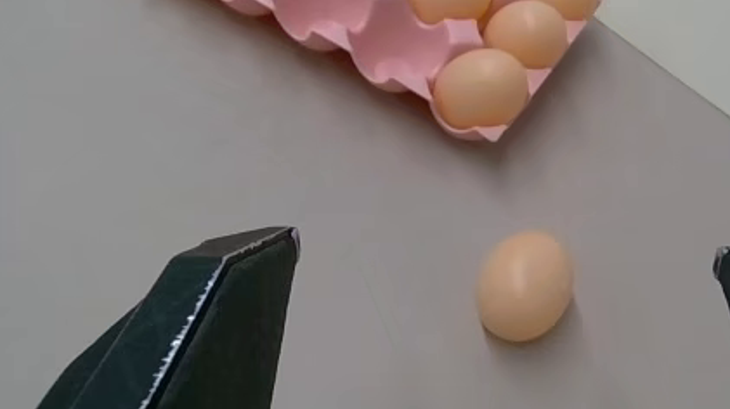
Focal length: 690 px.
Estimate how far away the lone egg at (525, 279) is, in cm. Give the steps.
Physical span ≈ 4.3 cm
Edges: (525, 231), (525, 342)
Span in pixels = 342 - 231 = 111 px
Distance = focal length * physical span / span in pixels = 690 * 4.3 / 111 = 26.7 cm
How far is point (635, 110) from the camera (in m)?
0.36
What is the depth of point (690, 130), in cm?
36.2
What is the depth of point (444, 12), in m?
0.34
